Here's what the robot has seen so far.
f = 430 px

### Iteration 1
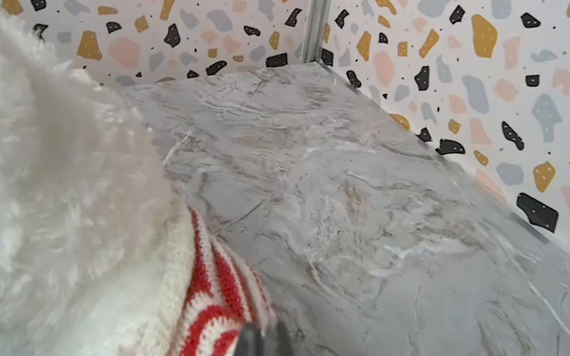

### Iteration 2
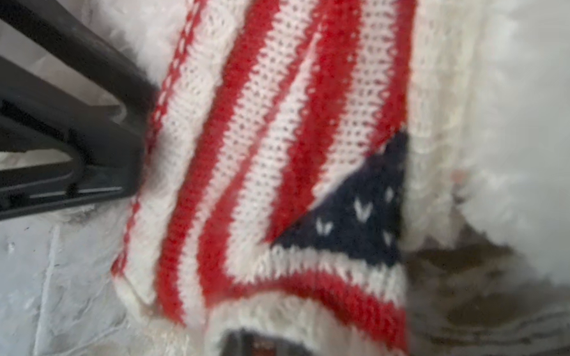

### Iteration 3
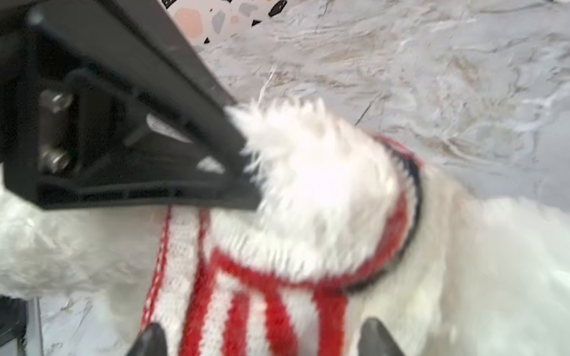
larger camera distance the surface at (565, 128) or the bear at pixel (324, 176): surface at (565, 128)
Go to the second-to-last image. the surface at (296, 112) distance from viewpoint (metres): 0.089
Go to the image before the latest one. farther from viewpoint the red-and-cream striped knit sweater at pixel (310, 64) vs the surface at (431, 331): surface at (431, 331)
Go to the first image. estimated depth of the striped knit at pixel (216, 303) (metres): 0.168
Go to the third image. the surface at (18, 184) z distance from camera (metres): 0.133
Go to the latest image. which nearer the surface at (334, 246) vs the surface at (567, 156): surface at (334, 246)
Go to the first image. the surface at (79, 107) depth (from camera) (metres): 0.142
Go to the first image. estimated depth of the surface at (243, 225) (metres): 0.527
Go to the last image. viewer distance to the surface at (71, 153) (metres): 0.134
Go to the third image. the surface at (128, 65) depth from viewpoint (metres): 0.113
